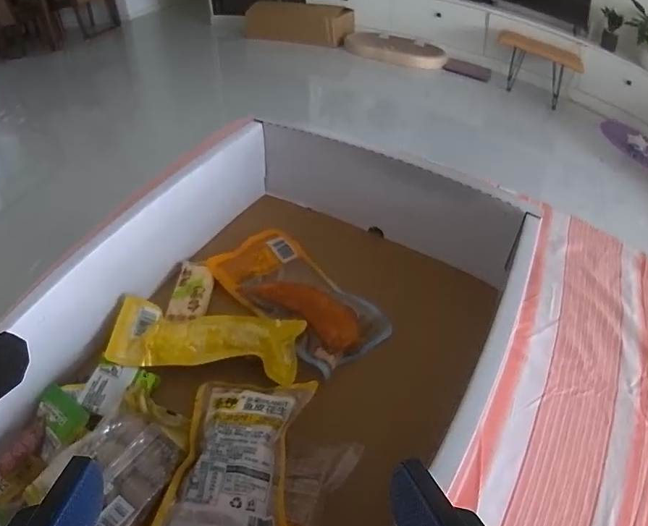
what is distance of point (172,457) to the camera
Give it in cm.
The camera is 25.9 centimetres from point (172,457).
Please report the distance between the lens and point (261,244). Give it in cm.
Point (261,244) sits about 43.6 centimetres away.
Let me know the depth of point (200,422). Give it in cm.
Around 28.9 centimetres.
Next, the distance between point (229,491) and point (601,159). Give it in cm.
roughly 223.7 centimetres
